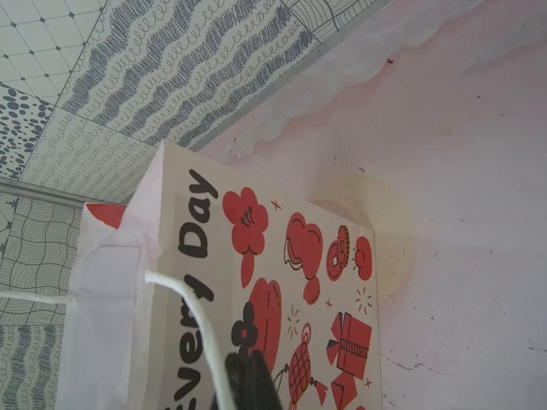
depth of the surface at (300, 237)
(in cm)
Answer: 22.4
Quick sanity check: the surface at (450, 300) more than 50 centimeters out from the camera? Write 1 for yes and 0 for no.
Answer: 0
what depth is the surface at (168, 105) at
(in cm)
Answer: 54.5
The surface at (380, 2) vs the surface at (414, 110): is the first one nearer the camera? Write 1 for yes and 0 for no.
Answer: 0
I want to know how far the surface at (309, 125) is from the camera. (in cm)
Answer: 43.2
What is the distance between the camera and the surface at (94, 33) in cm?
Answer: 39.5
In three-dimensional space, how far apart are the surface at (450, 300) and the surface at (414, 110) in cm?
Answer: 18.6
